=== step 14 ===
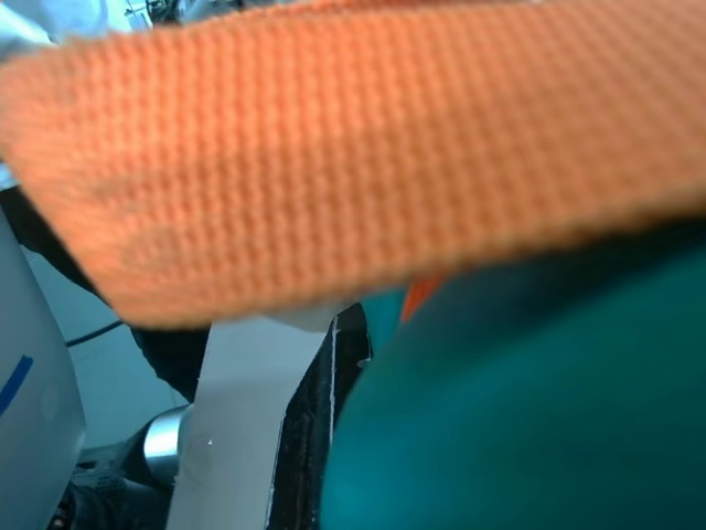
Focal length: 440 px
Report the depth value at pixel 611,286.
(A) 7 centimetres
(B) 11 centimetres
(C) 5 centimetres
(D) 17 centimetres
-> (C)
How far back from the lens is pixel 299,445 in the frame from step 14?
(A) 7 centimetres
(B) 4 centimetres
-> (A)
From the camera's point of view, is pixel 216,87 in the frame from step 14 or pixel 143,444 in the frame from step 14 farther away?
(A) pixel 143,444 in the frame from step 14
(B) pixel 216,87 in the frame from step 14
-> (A)
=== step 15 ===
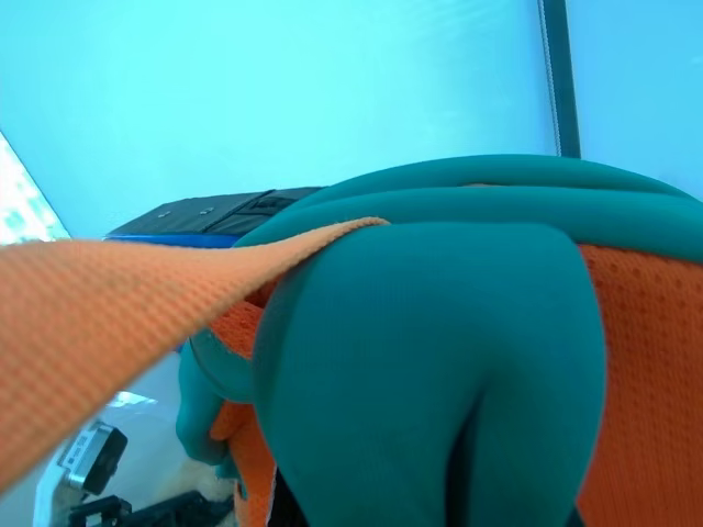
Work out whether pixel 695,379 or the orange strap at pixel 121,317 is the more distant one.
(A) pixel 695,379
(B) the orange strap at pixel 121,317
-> (A)
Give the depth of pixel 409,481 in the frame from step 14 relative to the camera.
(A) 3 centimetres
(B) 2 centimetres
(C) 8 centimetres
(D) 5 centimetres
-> (D)
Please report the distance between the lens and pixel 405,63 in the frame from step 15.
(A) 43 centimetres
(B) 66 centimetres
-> (B)
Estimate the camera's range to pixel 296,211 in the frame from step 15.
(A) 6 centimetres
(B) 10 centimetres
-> (B)
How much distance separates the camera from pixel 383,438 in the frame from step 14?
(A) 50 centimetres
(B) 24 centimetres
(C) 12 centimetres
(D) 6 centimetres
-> (D)
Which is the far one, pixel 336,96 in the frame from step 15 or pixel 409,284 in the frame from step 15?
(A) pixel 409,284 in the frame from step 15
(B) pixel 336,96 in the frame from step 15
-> (B)
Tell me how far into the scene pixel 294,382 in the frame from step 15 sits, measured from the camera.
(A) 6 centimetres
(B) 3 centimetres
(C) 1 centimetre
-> (A)
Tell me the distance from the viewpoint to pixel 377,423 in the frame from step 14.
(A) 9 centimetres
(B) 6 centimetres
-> (B)
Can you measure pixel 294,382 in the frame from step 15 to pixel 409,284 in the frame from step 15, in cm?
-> 2 centimetres.
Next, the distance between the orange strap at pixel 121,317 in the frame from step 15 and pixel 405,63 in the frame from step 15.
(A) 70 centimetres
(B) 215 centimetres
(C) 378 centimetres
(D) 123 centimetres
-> (A)
